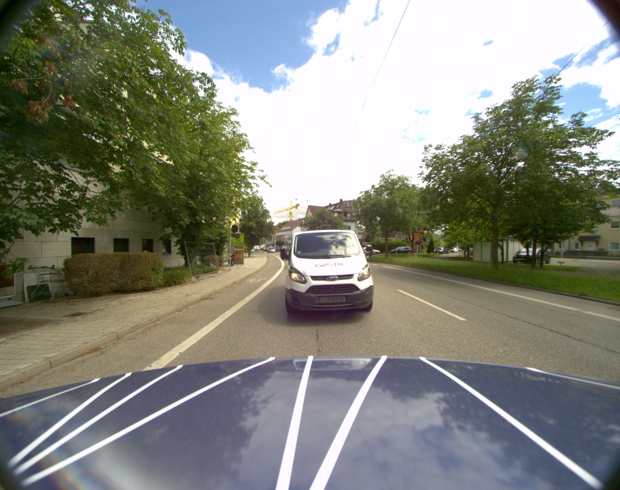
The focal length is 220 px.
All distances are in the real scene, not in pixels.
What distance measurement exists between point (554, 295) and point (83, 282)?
15.2 metres

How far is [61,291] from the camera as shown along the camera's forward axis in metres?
7.36

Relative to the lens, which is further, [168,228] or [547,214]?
[168,228]

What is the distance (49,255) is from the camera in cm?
707

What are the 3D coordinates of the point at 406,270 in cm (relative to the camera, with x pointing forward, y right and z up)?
(1463, 637, -154)

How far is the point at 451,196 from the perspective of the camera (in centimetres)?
1190

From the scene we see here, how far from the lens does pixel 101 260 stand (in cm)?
704

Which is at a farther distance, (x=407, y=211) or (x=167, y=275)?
(x=407, y=211)

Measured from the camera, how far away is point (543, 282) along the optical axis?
830 cm

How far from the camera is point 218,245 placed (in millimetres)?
16235

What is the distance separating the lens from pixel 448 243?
2152 cm

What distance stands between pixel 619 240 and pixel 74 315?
52.6 meters

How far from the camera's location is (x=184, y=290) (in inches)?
360

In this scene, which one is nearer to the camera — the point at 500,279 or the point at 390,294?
the point at 390,294

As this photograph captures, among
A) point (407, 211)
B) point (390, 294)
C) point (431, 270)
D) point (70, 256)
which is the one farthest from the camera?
point (407, 211)

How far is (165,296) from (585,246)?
50.7 metres

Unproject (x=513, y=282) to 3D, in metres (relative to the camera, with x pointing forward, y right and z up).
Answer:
(8.77, 8.15, -1.43)

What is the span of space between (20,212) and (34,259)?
3.94m

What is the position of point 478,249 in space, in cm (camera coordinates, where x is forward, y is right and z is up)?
(2123, 1630, -19)

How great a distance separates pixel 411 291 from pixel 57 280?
1204cm

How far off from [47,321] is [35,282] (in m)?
2.56

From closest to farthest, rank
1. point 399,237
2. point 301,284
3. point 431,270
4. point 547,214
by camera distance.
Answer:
point 301,284
point 547,214
point 431,270
point 399,237

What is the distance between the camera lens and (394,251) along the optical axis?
130ft
